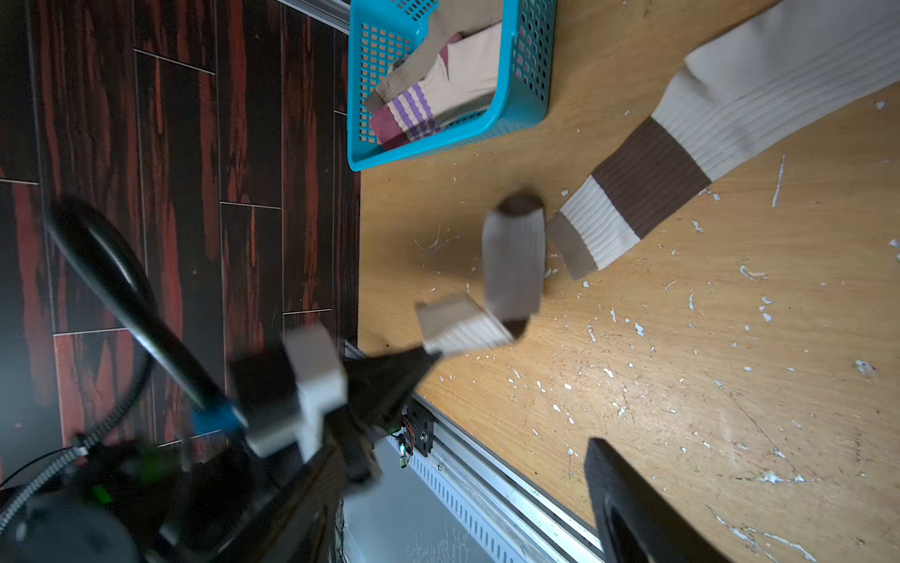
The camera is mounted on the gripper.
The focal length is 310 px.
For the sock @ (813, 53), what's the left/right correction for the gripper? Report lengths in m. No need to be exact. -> About 0.22 metres right.
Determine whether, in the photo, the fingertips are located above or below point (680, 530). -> In the photo, the fingertips are above point (680, 530).
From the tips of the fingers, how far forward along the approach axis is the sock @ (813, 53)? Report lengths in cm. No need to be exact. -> 17 centimetres ahead.
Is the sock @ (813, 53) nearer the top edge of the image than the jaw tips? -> Yes.
